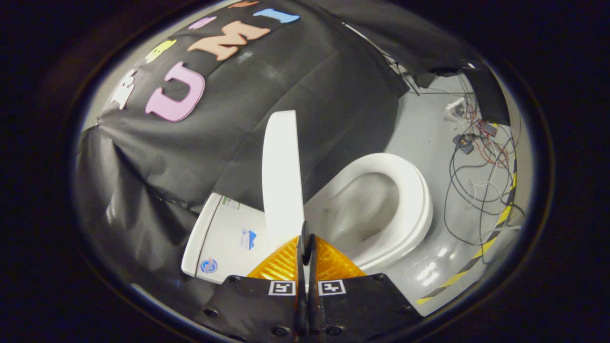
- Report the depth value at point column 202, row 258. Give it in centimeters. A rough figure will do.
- 25 cm from the camera.
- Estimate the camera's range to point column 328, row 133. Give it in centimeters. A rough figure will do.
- About 70 cm from the camera.
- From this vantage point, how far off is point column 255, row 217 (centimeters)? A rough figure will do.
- Roughly 48 cm.
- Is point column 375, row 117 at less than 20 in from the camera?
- no
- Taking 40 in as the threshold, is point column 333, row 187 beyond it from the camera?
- no
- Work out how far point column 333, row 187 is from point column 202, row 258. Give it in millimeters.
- That's roughly 412 mm.
